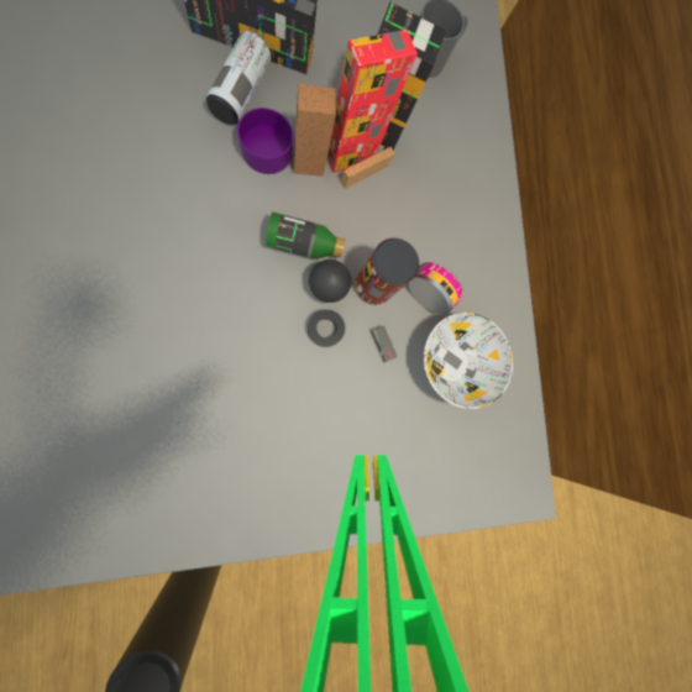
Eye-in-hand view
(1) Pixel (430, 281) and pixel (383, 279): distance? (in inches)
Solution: roughly 4 in
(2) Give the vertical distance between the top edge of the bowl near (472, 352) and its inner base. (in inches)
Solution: roughly 2 in
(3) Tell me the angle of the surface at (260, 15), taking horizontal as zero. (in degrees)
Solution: roughly 90 deg
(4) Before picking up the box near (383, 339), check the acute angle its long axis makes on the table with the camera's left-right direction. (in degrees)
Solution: roughly 66 deg
